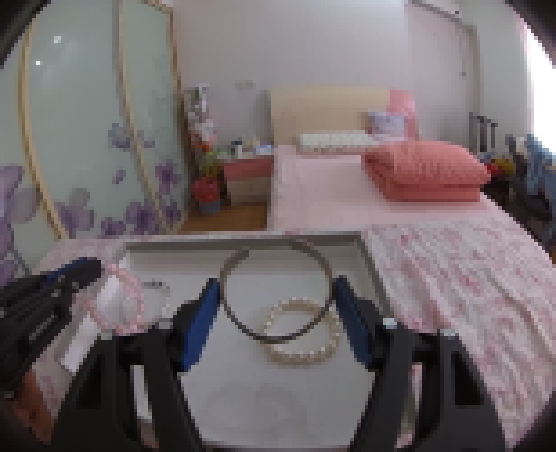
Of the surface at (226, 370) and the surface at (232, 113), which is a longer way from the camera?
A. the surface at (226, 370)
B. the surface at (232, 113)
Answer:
B
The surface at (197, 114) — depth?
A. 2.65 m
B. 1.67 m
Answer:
B
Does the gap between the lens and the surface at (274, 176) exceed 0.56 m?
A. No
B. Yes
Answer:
B
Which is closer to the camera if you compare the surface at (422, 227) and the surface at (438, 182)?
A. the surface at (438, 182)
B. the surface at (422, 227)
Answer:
B
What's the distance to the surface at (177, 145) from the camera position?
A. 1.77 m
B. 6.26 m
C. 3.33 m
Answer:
A
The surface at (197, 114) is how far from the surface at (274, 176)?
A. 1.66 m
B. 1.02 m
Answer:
B
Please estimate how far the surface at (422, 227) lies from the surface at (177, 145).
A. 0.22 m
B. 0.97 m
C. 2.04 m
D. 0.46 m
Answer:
C
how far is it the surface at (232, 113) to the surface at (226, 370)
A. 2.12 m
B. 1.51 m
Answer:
A
